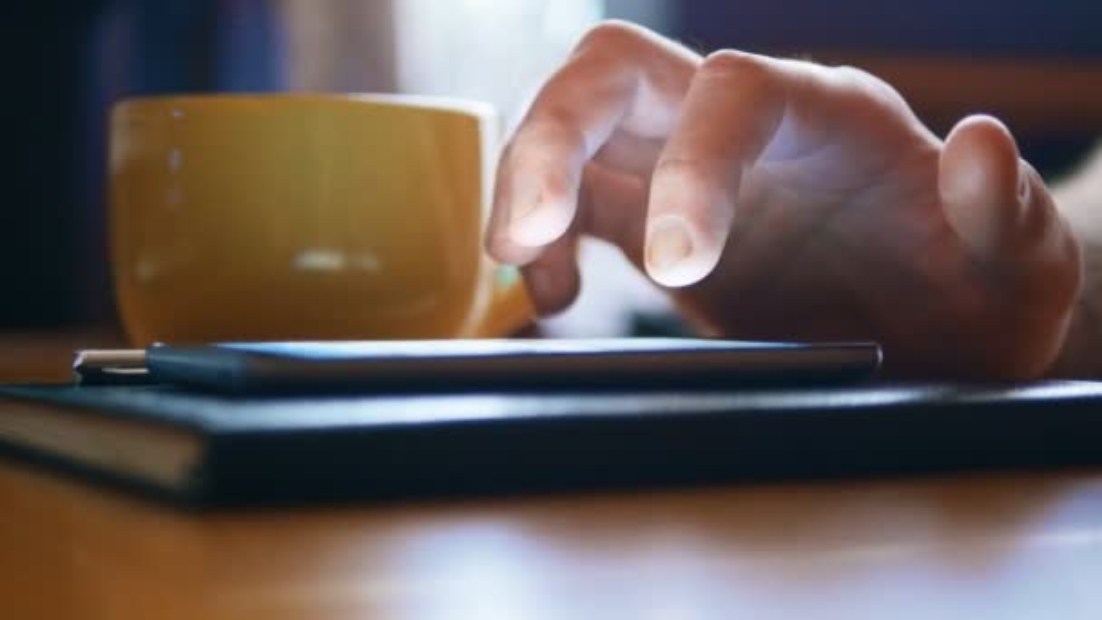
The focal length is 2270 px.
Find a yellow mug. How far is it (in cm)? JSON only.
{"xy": [305, 218], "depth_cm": 57.8}
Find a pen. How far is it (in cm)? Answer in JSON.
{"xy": [111, 367], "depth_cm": 46.1}
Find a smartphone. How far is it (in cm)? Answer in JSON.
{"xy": [502, 365], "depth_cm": 41.0}
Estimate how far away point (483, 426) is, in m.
0.381
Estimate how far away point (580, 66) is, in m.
0.562
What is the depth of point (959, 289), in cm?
56.0
